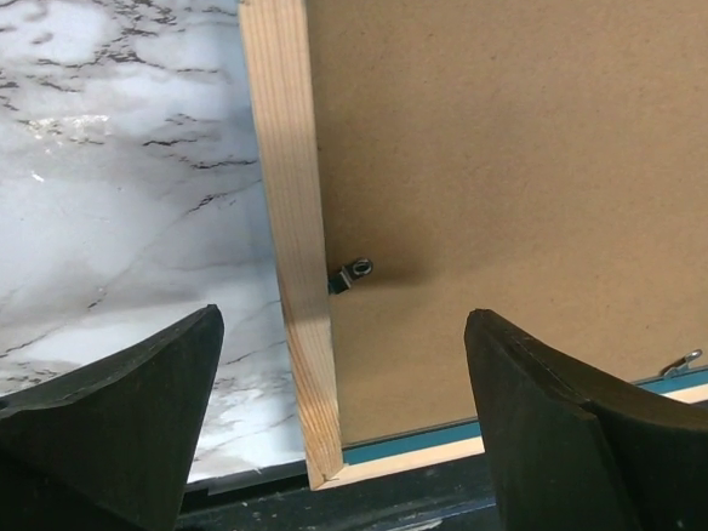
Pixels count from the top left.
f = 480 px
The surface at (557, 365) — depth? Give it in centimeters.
9.4 cm
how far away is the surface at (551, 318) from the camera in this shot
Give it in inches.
7.6 in
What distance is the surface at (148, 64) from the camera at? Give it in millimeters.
118 mm
